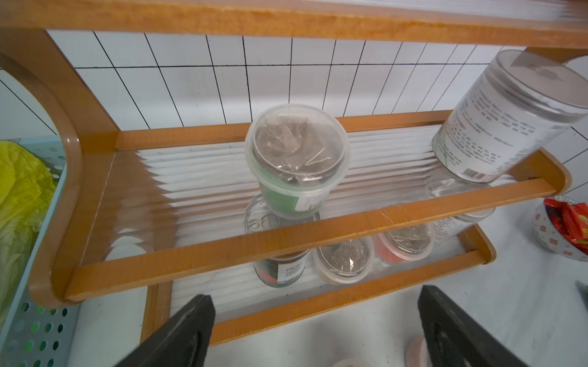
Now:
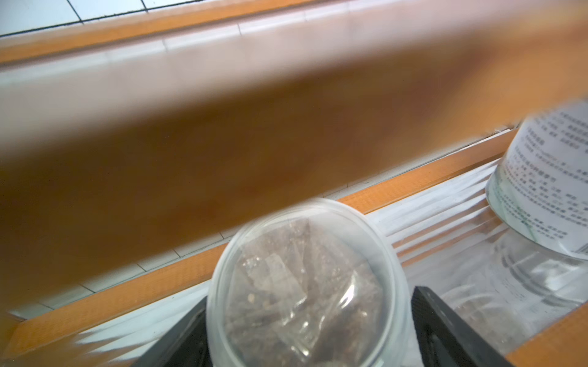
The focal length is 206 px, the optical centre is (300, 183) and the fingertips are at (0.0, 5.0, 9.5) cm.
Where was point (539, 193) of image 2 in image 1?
[456, 136]
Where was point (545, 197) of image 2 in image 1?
[458, 138]
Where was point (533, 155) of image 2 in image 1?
[461, 113]
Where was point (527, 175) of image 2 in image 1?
[454, 125]
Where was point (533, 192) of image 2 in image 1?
[454, 135]
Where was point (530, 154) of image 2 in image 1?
[460, 113]
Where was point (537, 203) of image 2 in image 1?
[453, 142]
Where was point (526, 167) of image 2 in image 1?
[456, 120]
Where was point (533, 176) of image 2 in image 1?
[457, 126]
